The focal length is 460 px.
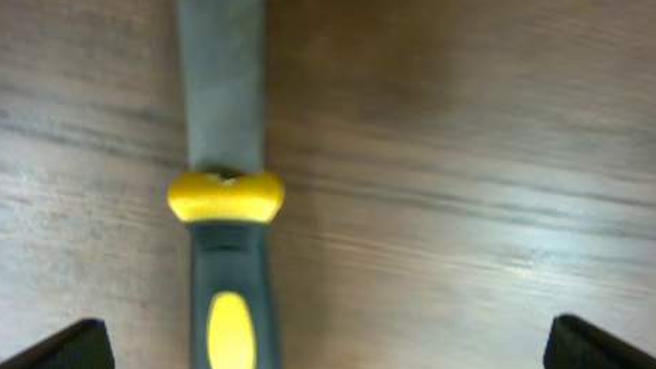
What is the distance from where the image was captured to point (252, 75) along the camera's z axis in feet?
0.334

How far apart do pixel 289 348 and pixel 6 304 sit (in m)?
0.092

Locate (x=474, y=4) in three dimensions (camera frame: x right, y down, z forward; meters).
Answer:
(0.031, -0.039, 0.097)

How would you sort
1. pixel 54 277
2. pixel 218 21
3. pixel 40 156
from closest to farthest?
1. pixel 218 21
2. pixel 40 156
3. pixel 54 277

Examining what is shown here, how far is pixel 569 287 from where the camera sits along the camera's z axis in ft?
0.474

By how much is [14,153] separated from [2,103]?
0.014m

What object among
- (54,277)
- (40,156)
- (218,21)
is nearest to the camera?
(218,21)

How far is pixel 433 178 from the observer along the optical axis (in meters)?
0.121

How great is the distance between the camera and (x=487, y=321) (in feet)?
0.502

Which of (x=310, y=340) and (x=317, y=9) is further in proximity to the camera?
(x=310, y=340)

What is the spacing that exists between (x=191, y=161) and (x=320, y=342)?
0.083 metres

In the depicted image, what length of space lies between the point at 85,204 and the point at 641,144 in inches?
5.82

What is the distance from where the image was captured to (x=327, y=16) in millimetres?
98

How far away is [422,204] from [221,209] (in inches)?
2.14

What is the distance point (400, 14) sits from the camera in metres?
0.098

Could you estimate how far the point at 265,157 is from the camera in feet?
0.379

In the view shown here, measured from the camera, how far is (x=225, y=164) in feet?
0.353

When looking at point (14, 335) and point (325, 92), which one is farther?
point (14, 335)

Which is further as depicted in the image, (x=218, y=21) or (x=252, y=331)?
(x=252, y=331)

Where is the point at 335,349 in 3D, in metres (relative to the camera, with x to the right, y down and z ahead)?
(0.003, 0.058, 0.160)

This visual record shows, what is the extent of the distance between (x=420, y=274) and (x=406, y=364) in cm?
4.4

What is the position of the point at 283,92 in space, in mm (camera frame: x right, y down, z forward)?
(-10, -22, 108)

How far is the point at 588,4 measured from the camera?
0.097m
